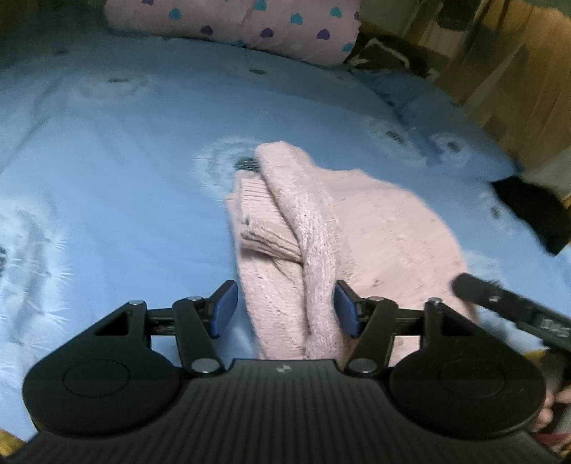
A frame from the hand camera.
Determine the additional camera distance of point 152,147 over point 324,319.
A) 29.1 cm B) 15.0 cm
B

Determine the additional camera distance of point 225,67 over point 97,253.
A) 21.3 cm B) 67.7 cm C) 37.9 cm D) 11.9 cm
C

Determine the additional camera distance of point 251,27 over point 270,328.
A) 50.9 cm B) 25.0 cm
A

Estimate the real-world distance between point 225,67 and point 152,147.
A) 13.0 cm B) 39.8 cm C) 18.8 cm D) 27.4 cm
B

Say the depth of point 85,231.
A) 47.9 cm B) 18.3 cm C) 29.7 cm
B

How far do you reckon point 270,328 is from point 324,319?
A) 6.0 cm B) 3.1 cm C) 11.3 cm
B

